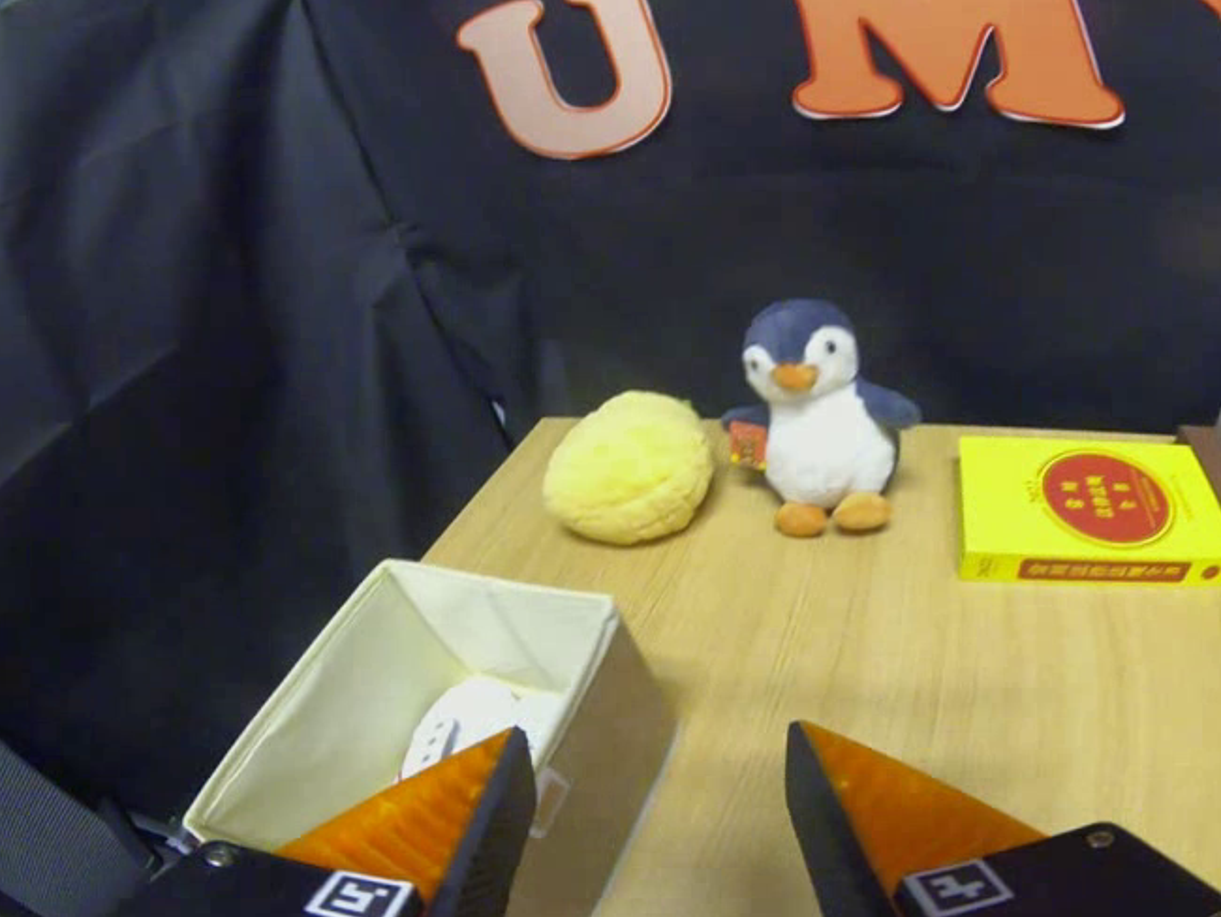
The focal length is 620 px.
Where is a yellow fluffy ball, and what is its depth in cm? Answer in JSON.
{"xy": [632, 466], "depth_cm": 54.8}
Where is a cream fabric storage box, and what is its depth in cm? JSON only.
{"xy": [573, 728], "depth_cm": 27.1}
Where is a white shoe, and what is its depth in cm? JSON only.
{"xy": [466, 716], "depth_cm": 41.2}
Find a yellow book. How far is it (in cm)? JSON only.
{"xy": [1094, 508], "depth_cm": 43.3}
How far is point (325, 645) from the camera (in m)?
0.34
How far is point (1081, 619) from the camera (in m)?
0.39
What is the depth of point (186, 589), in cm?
72.1
